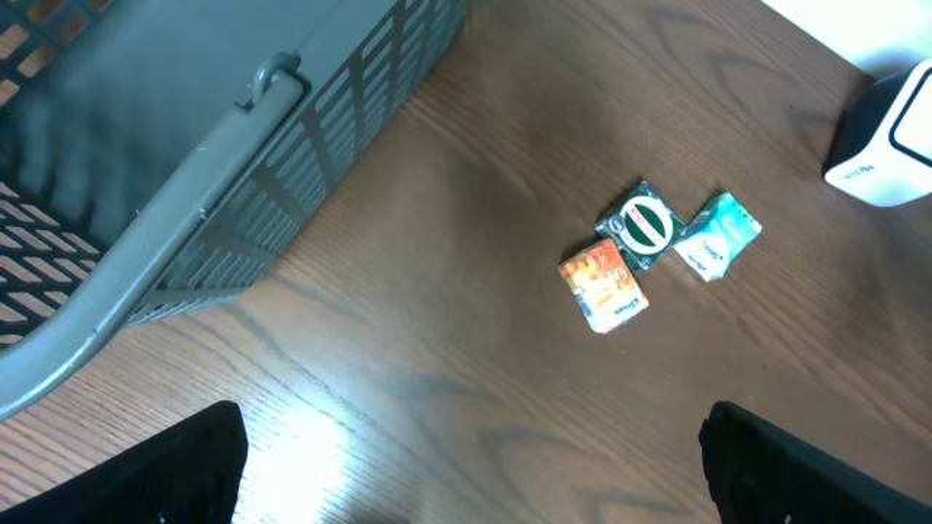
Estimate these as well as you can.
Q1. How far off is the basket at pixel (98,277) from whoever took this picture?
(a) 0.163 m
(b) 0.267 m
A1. a

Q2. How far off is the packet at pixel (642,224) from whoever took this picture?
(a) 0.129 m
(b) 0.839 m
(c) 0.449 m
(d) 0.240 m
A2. c

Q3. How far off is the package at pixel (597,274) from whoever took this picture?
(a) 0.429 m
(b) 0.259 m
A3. a

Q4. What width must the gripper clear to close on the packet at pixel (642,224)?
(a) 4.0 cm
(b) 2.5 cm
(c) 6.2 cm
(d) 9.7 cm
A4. c

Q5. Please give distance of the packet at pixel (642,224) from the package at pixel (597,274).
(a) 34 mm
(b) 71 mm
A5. b

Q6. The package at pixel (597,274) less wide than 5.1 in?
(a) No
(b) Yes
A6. b

